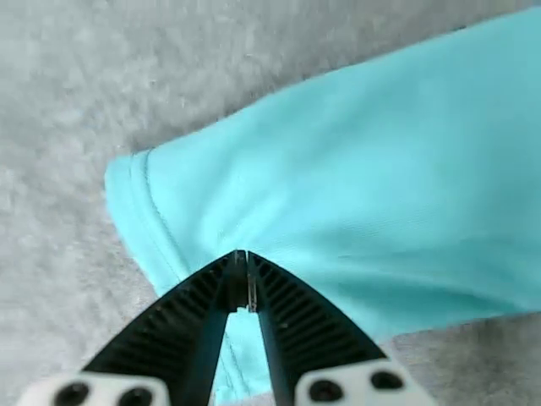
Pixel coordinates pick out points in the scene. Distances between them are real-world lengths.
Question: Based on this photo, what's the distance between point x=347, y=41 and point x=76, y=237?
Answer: 6.0 inches

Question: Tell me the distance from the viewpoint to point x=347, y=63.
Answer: 6.3 inches

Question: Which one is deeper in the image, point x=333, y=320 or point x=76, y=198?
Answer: Point x=76, y=198

